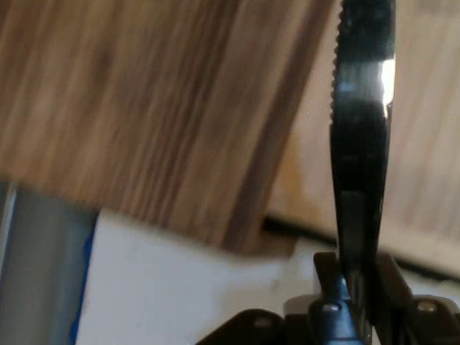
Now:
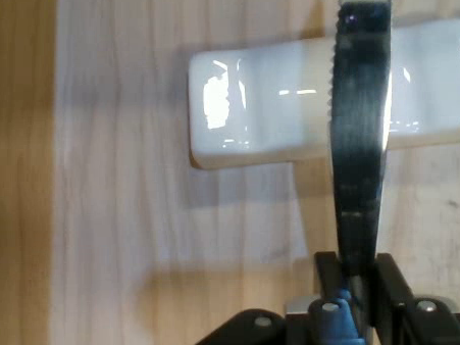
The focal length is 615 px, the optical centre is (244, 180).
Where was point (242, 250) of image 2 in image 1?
[436, 42]
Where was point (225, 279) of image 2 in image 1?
[422, 55]
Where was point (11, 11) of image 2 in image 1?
out of view
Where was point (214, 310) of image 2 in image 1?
[409, 70]
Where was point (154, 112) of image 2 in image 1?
out of view
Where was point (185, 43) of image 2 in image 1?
out of view
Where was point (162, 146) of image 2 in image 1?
out of view
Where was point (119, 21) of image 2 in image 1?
out of view
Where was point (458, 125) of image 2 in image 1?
out of view
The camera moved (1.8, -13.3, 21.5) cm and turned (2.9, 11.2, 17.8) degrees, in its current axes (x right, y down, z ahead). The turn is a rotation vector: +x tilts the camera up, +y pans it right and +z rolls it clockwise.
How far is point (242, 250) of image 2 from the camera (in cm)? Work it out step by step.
Match in image 1: (436, 42)
Lens distortion: small
Without the rotation = (436, 42) rotated by (-2.9, -11.2, -17.8) degrees = (267, 46)
Parallax in y = 46 - 250 = -204 px
Pixels from centre = 46 - 180 = -134 px
Depth = (focal length × move down - pixels from centre × move ahead) / parallax = (615 × (-13.3) - (-134) × 21.5) / (-204) = (-8179.5 - (-2881)) / (-204) = -5298.5 / (-204) = 26.0 cm
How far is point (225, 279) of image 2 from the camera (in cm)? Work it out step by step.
Match in image 1: (422, 55)
Lens distortion: small
Without the rotation = (422, 55) rotated by (-2.9, -11.2, -17.8) degrees = (258, 62)
Parallax in y = 62 - 279 = -217 px
Pixels from centre = 62 - 180 = -118 px
Depth = (focal length × move down - pixels from centre × move ahead) / parallax = (615 × (-13.3) - (-118) × 21.5) / (-217) = (-8179.5 - (-2537)) / (-217) = -5642.5 / (-217) = 26.0 cm
